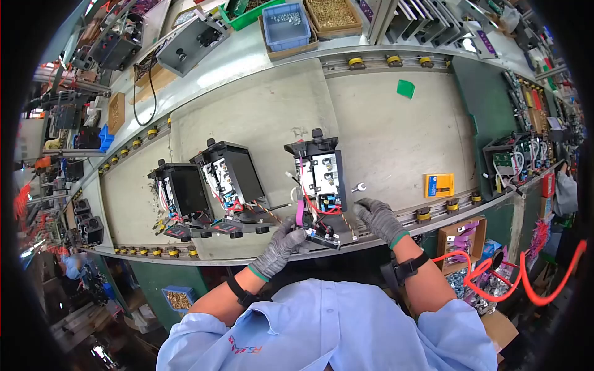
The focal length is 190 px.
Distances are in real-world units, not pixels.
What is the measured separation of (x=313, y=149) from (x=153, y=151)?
30.42 inches

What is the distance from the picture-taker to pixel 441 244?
1.615 feet

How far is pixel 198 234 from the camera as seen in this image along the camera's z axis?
635 mm

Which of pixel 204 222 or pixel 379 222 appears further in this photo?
pixel 204 222

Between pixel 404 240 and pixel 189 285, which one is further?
pixel 189 285

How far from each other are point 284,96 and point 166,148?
0.589 metres

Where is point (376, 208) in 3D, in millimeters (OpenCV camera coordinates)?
(171, 52, 423)

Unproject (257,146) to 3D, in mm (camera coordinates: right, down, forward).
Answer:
(-141, -122, 558)

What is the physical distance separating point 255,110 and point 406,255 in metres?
0.569

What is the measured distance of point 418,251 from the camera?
0.329 metres

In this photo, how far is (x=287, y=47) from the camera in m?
0.470

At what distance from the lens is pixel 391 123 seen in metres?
0.585

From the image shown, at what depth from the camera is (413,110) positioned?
566 mm

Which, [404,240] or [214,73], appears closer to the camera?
[404,240]

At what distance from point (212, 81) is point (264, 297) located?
2.284 feet

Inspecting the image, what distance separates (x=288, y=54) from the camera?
48.7 centimetres

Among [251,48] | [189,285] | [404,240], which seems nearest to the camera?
[404,240]

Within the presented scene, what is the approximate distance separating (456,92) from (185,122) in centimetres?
108.0

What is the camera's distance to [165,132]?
659mm

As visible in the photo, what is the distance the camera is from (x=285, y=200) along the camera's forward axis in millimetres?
560

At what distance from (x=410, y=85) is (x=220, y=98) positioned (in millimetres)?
672

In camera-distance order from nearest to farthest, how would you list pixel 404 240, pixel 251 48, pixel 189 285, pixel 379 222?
pixel 404 240
pixel 379 222
pixel 251 48
pixel 189 285

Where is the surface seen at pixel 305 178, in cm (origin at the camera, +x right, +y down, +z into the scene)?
(0.3, -1.6, 40.8)
